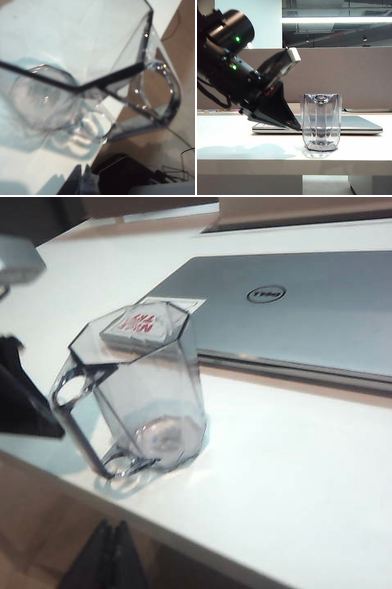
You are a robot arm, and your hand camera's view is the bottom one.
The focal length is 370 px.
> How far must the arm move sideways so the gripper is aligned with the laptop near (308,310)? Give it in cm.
Something like 15.3 centimeters to the right.
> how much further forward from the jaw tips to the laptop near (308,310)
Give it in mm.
282 millimeters.
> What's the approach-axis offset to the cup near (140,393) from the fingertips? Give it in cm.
I'd say 12.9 centimeters.
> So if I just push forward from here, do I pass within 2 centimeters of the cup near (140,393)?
No
